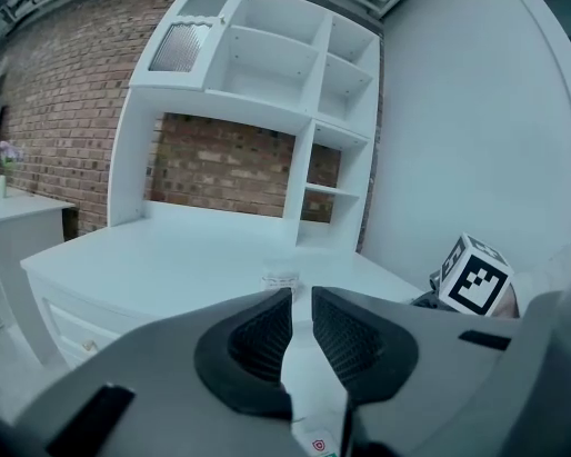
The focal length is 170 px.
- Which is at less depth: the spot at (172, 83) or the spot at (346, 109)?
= spot at (172, 83)
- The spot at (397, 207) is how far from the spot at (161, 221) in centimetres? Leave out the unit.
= 119.6
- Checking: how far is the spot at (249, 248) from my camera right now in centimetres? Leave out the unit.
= 57.3
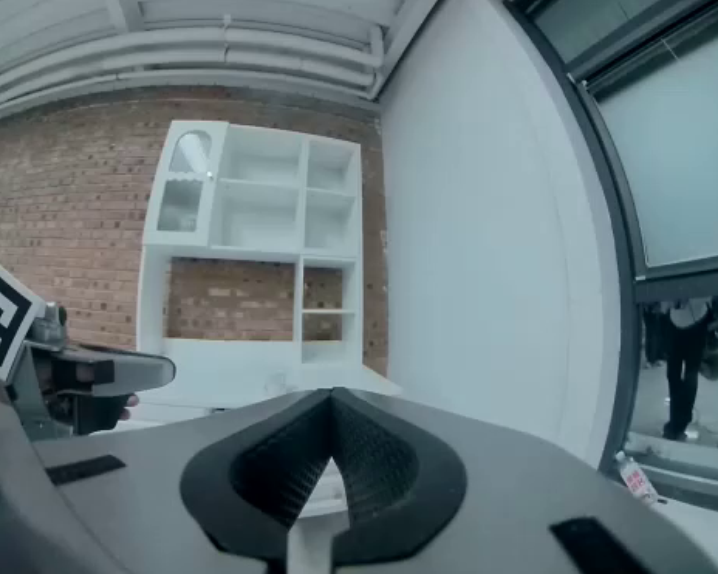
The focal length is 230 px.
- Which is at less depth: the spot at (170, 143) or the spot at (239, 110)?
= spot at (170, 143)
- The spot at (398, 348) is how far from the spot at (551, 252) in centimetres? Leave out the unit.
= 96.6
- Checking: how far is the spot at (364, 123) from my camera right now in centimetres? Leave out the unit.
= 155.6
